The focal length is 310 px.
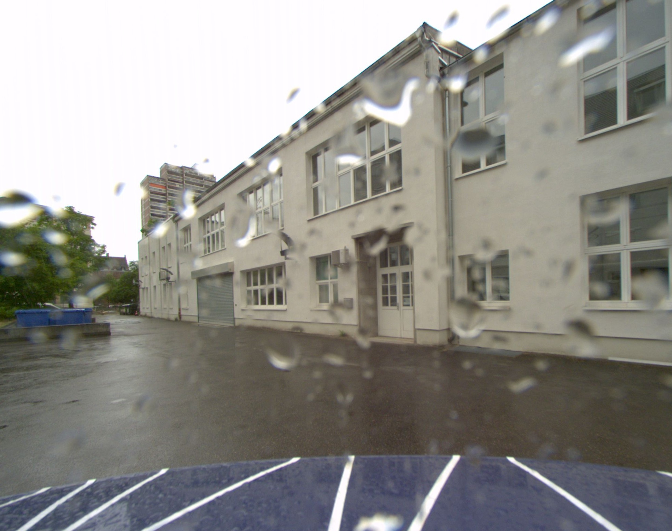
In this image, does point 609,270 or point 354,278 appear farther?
point 354,278

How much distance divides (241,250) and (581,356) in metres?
15.7

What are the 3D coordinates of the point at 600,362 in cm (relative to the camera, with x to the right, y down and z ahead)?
(544, 199, 592)

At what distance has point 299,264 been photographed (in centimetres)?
1330

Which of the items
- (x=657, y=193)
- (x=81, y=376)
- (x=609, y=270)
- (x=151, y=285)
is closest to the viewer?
(x=657, y=193)

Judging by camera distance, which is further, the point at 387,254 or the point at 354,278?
the point at 387,254

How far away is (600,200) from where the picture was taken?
634 cm

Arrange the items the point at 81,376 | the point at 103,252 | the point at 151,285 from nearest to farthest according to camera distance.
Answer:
the point at 81,376 → the point at 151,285 → the point at 103,252

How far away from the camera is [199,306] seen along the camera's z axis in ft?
75.6

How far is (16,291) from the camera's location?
20594mm

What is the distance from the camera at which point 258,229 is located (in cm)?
1697

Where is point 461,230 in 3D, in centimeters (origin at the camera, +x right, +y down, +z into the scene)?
(341, -92, 841)

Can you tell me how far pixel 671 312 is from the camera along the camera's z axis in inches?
215

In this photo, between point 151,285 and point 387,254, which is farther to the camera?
point 151,285

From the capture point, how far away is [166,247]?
95.7 ft

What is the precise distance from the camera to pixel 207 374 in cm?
700

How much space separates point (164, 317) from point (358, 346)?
2666 cm

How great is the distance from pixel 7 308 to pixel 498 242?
25.6 m

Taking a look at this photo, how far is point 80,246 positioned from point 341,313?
159 feet

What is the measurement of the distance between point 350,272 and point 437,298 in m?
3.49

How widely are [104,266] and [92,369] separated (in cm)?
4834

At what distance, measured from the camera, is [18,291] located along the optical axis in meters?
19.3

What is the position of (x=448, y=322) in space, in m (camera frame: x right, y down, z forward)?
(3.17, 1.60, 8.47)
